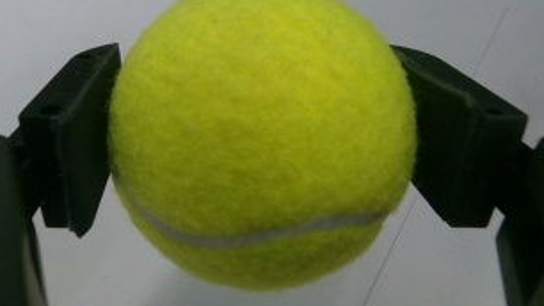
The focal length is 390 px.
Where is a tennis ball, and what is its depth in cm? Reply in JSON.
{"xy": [264, 136], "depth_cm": 7.0}
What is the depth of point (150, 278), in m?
0.174
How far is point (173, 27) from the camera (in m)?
0.080
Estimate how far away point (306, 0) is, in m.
0.080
